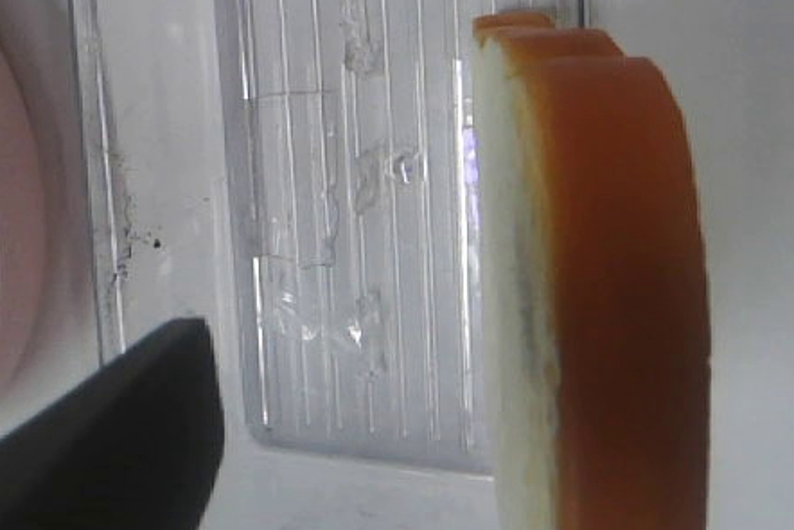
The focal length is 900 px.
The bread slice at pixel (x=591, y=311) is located 1.8 cm from the end effector's fingertips.
